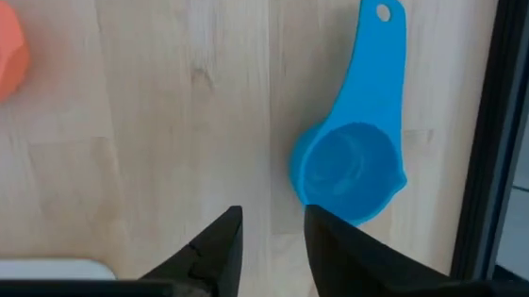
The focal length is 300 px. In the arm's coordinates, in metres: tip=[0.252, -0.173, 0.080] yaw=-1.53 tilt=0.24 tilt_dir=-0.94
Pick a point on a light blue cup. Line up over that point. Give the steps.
Light blue cup: at (353, 163)
Spot straight below the gripper: (232, 162)
Gap right in the picture ~ 0.073 m
Gap up in the picture ~ 0.000 m
Picture right, in the arm's axes = (cos(yaw), sin(yaw)) = (cos(-1.53), sin(-1.53)) = (0.041, -0.999)
Picture up, in the arm's axes = (-sin(yaw), cos(yaw)) = (0.999, 0.041)
Move = gap right * picture right + gap up * picture up = 0.073 * (0.041, -0.999) + 0.000 * (0.999, 0.041) = (0.003, -0.073) m
Goal = tip + move = (0.252, -0.173) + (0.003, -0.073) = (0.255, -0.246) m
Length of the move = sqrt(0.003**2 + (-0.073)**2) = 0.073 m
Lined up before moving (within 0.02 m)? 0.073 >= 0.02, so no
